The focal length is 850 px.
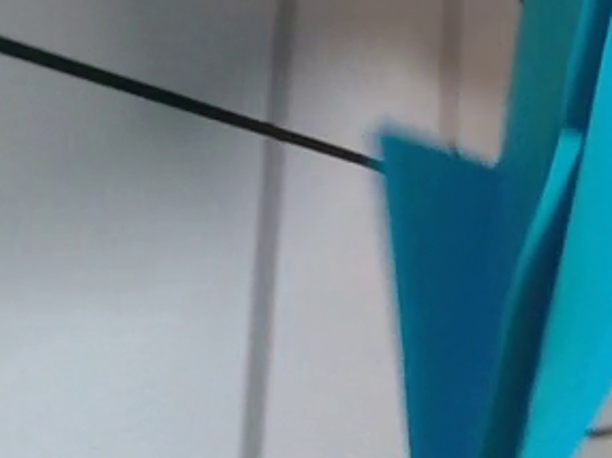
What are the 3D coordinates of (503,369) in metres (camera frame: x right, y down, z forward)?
(0.032, 0.022, 0.138)

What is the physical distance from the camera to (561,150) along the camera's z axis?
0.448 ft

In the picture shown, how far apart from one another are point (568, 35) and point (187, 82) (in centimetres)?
11.0

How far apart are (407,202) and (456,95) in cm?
20.1

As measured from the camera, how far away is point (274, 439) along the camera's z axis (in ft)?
0.81

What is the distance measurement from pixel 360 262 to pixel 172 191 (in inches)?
3.31

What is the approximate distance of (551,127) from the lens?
0.14 m

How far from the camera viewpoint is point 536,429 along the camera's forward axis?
0.445 feet

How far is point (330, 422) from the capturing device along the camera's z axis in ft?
0.88

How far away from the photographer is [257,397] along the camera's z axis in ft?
0.79

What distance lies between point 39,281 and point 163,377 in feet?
0.14

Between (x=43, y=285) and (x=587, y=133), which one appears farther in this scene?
(x=43, y=285)

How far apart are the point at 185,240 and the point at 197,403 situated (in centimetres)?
4.2

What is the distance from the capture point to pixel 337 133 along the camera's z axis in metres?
0.27

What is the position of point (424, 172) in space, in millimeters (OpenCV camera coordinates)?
(20, -10, 145)

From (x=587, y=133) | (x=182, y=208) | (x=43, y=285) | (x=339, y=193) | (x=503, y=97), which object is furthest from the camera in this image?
(x=503, y=97)

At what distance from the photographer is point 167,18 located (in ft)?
0.71

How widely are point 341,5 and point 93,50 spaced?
0.10 meters

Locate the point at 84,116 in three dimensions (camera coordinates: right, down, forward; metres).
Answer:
(-0.051, -0.026, 0.196)

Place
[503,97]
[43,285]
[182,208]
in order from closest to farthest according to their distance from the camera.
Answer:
[43,285]
[182,208]
[503,97]

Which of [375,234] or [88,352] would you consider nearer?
[88,352]

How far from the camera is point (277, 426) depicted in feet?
0.81

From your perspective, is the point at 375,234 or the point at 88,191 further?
the point at 375,234
